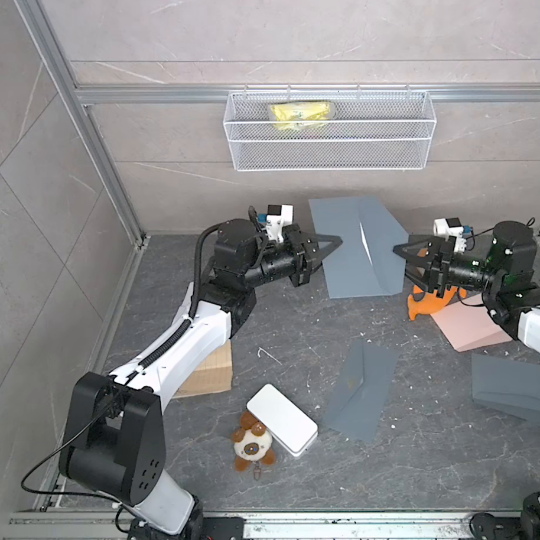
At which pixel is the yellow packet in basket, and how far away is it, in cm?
(290, 116), 85.4 cm
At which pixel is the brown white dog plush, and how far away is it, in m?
(253, 441), 0.827 m
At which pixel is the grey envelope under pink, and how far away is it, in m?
(356, 405), 0.906 m
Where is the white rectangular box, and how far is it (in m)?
(288, 424), 0.834 m
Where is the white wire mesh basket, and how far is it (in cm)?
(274, 130), 91.0 cm
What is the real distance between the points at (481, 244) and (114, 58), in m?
1.008
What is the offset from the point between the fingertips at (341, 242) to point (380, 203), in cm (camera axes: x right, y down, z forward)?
7.6, -7.6, 4.8
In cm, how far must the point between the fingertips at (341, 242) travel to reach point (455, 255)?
19.6
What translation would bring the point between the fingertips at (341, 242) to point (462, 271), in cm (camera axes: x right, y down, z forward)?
19.9, 5.1, -4.7
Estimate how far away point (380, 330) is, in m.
1.027
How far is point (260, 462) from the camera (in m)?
0.830
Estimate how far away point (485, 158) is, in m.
1.081
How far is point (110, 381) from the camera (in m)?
0.466
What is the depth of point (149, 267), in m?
1.171
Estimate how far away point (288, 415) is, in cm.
84.9
